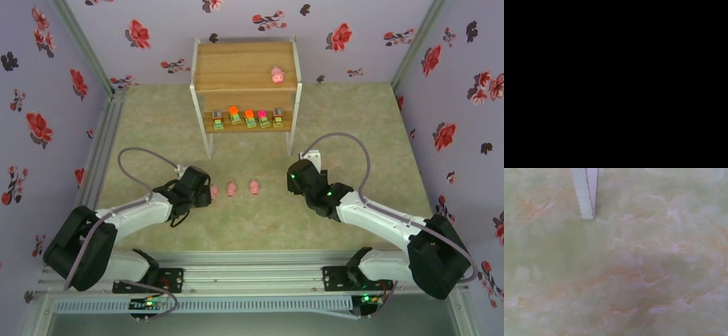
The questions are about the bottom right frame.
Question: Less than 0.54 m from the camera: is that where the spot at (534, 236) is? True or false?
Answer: true

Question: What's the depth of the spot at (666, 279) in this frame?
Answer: 0.208 m

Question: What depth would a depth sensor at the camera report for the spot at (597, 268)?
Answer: 0.211 m

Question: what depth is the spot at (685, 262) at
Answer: 0.215 m

